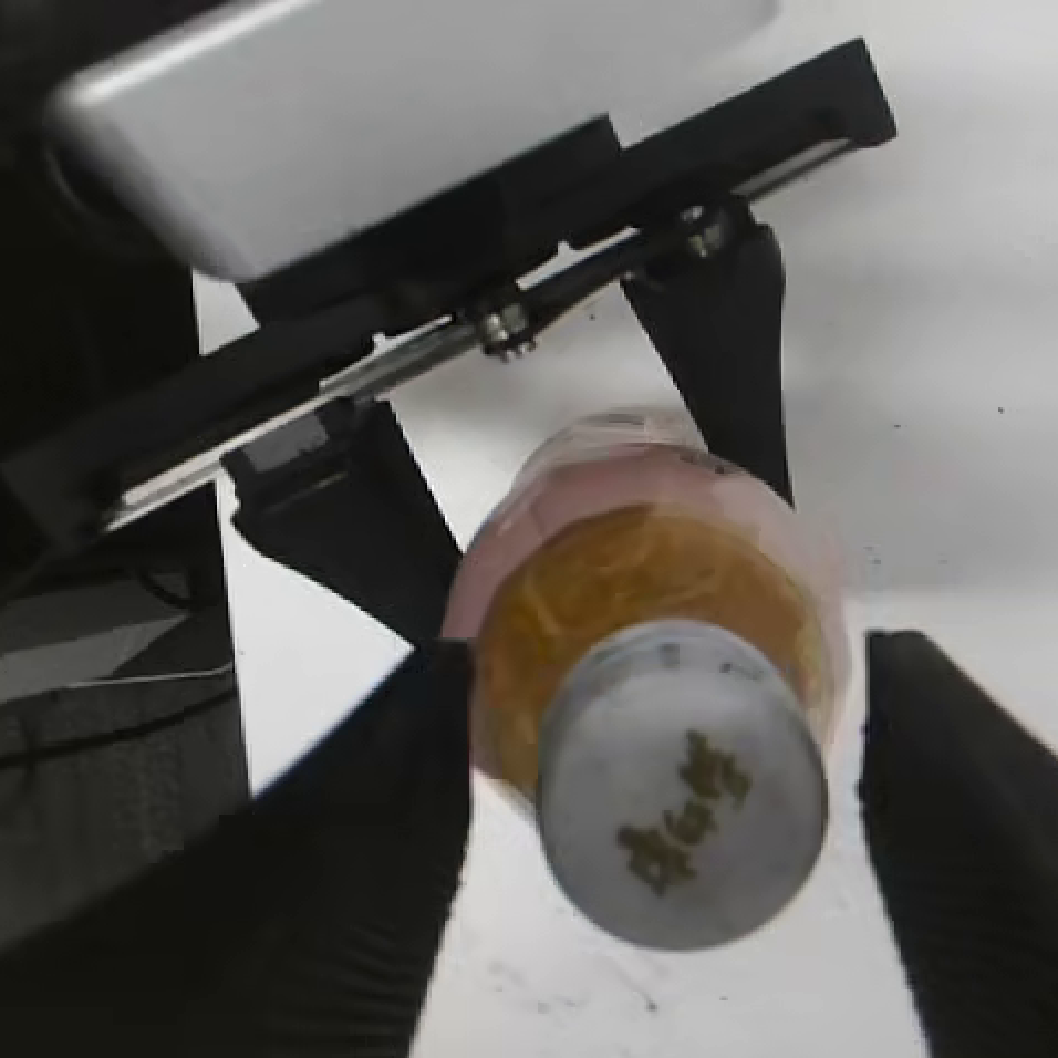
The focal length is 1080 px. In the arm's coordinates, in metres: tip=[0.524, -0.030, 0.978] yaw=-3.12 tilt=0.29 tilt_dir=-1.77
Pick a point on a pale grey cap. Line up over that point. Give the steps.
Pale grey cap: pixel (680, 786)
Going straight down, the gripper lands at: (674, 717)
Offset right in the picture: about -0.001 m
Offset up in the picture: about -0.002 m
Picture right, in the arm's axes = (cos(yaw), sin(yaw)) = (cos(-3.12), sin(-3.12)) = (-1.000, -0.022)
Picture up, in the arm's axes = (-sin(yaw), cos(yaw)) = (0.022, -1.000)
Move = offset right * picture right + offset up * picture up = -0.001 * (-1.000, -0.022) + (-0.002) * (0.022, -1.000) = (0.001, 0.002) m
Goal = tip + move = (0.524, -0.030) + (0.001, 0.002) = (0.525, -0.028) m
Length of the move = sqrt(0.001^2 + 0.002^2) = 0.002 m
Lined up before the move (within 0.02 m)? 0.002 < 0.02, so yes
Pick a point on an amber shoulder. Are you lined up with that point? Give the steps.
Amber shoulder: pixel (614, 587)
Going straight down, the gripper lands at: (674, 717)
Offset right in the picture: about -0.006 m
Offset up in the picture: about 0.010 m
Picture right, in the arm's axes = (cos(yaw), sin(yaw)) = (cos(-3.12), sin(-3.12)) = (-1.000, -0.022)
Picture up, in the arm's axes = (-sin(yaw), cos(yaw)) = (0.022, -1.000)
Move = offset right * picture right + offset up * picture up = -0.006 * (-1.000, -0.022) + 0.010 * (0.022, -1.000) = (0.006, -0.010) m
Goal = tip + move = (0.524, -0.030) + (0.006, -0.010) = (0.530, -0.040) m
Length of the move = sqrt(0.006^2 + (-0.010)^2) = 0.012 m
Lined up (within 0.02 m)? 0.012 < 0.02, so yes
